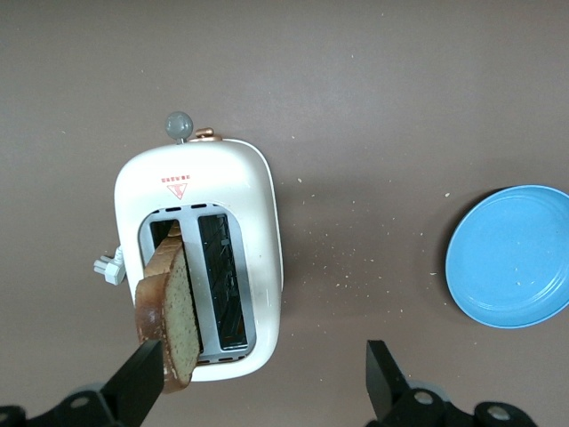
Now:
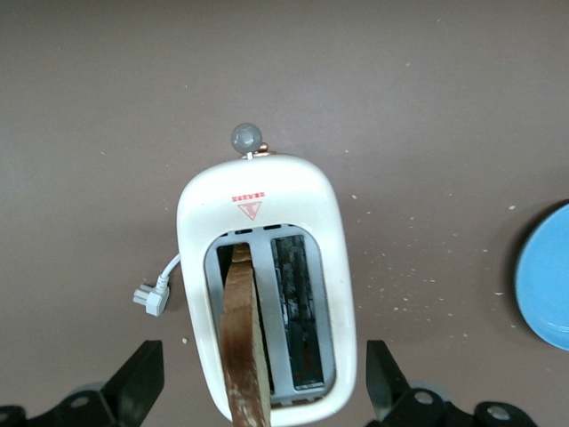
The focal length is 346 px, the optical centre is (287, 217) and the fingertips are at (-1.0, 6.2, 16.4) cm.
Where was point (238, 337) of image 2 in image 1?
[149, 298]
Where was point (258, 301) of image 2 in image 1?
[187, 271]
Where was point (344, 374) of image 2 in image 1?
[264, 337]
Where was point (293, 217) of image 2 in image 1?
[216, 198]
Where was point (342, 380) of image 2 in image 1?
[262, 342]
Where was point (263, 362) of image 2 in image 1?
[189, 324]
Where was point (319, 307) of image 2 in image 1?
[241, 277]
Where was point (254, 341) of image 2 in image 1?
[169, 303]
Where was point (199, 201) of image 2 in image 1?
[132, 181]
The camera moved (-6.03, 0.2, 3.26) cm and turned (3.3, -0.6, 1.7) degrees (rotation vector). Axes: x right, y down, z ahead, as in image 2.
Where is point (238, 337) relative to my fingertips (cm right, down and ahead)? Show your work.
Match in image 1: (149, 298)
Lens distortion: small
Without the rotation = (149, 298) rotated by (-3.3, 0.6, -1.7) degrees = (154, 323)
Shift in x = 154 - 238 = -84 px
Pixels from centre = 154 - 287 = -133 px
Depth = (focal length · move right - pixels from centre · move ahead) / shift = (346 · (-6.03) - (-133) · 3.26) / (-84) = (-2086.38 - (-433.58)) / (-84) = -1652.8 / (-84) = 19.7 cm
Right of the camera = (x - centre x) · depth / focal length = (238 - 287) · 19.7 / 346 = -2.8 cm
Down from the camera = (y - centre y) · depth / focal length = (337 - 217) · 19.7 / 346 = 6.8 cm
From the fingertips = (right, down, depth) - fingertips = (-2.8, 6.8, 19.7) - (-1.0, 6.2, 16.4) = (-1.8, 0.6, 3.3) cm
If I closed now, would that point be between the fingertips? no
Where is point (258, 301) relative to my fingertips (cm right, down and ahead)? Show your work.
Match in image 1: (187, 271)
Lens distortion: small
Without the rotation = (187, 271) rotated by (-3.3, 0.6, -1.7) degrees = (192, 294)
Shift in x = 192 - 258 = -66 px
Pixels from centre = 192 - 287 = -95 px
Depth = (focal length · move right - pixels from centre · move ahead) / shift = (346 · (-6.03) - (-95) · 3.26) / (-66) = (-2086.38 - (-309.7)) / (-66) = -1776.68 / (-66) = 26.9 cm
Right of the camera = (x - centre x) · depth / focal length = (258 - 287) · 26.9 / 346 = -2.3 cm
Down from the camera = (y - centre y) · depth / focal length = (301 - 217) · 26.9 / 346 = 6.5 cm
From the fingertips = (right, down, depth) - fingertips = (-2.3, 6.5, 26.9) - (-1.0, 6.2, 16.4) = (-1.3, 0.3, 10.5) cm
If I closed now, would that point be between the fingertips? no
